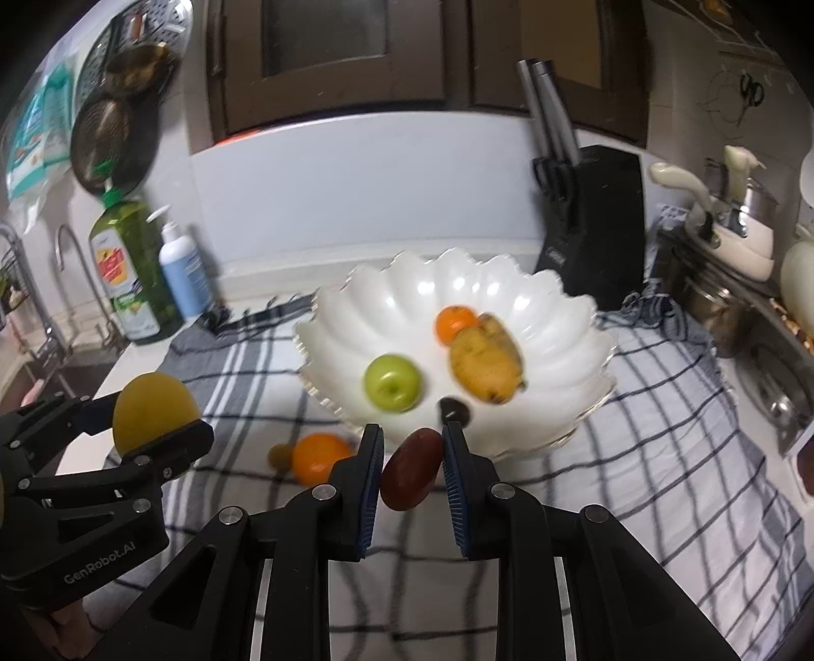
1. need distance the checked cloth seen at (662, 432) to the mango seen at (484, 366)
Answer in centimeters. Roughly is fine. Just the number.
20
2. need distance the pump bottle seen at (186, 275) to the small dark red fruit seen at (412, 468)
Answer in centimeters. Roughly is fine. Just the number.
44
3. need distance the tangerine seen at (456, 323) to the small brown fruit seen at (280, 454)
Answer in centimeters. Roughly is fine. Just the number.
20
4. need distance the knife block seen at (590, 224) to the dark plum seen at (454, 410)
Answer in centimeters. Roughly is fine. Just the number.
27
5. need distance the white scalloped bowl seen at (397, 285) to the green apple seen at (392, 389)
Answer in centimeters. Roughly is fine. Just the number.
16
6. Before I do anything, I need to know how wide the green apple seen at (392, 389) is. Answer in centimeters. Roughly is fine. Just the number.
5
